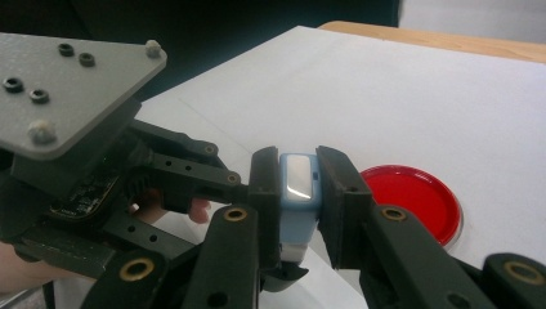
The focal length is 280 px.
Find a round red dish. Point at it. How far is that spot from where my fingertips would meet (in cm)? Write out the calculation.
Where the fingertips would meet: pixel (294, 170), depth ≈ 11.2 cm
Round red dish: pixel (404, 187), depth ≈ 20.5 cm
Forward = object depth - fingertip depth = 20.5 - 11.2 = 9.3 cm
Right of the fingertips ≈ 8.9 cm
Down from the fingertips ≈ 1.8 cm
Straight-line distance = √(forward² + right² + down²) = √(9.3² + 8.9² + 1.8²) = 13.0 cm
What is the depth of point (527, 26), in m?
1.264
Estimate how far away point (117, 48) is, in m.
0.100
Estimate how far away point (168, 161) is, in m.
0.142
